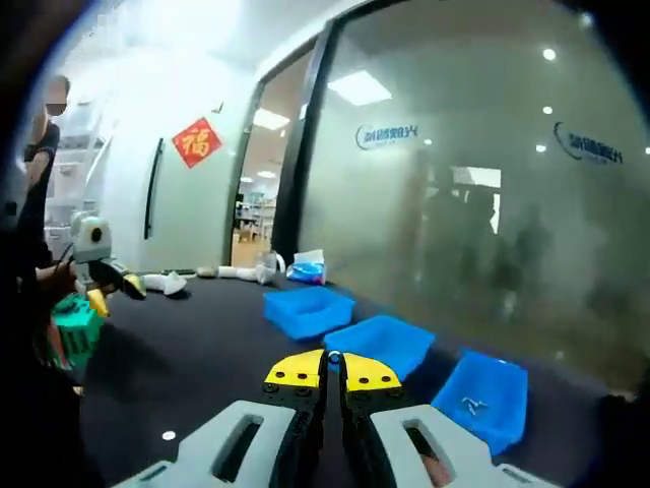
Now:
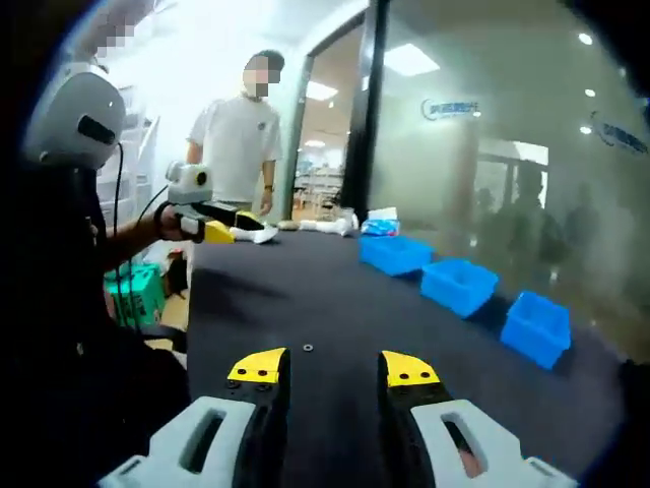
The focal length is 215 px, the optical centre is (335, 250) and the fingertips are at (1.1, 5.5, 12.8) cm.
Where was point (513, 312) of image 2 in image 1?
[451, 388]
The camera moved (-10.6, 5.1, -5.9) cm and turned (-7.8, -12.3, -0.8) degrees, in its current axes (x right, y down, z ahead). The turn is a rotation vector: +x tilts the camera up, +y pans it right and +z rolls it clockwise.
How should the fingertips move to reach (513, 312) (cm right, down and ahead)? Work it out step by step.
Same point in image 1: (451, 388)
Lens distortion: too large to triangulate
Estimated depth ≈ 21.8 cm
Right of the camera ≈ 25.4 cm
Down from the camera ≈ 8.8 cm
Offset = (right, down, depth) − fingertips = (25.4, 8.8, 21.8) − (1.1, 5.5, 12.8) = (24.3, 3.3, 9.0) cm
Is that point where the fingertips would close? no
